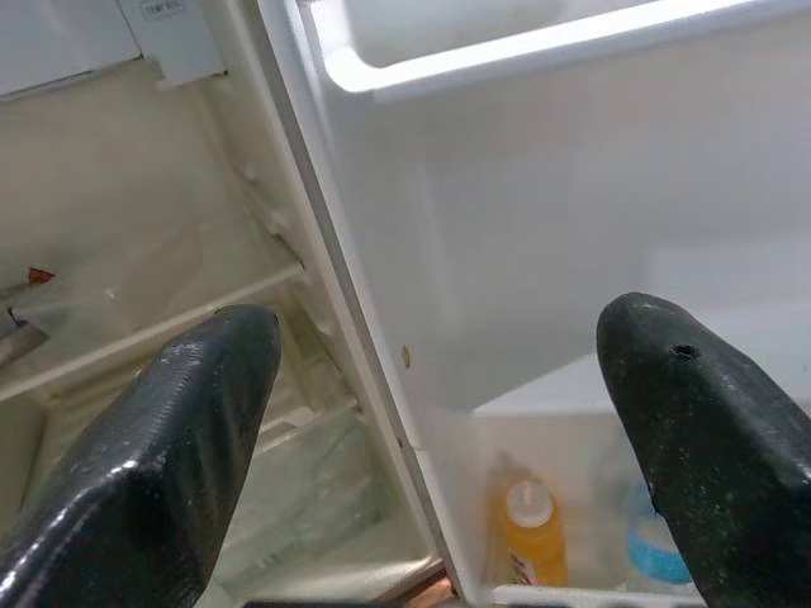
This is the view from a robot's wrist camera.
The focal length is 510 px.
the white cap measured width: 3.7 cm
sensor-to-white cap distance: 42.2 cm
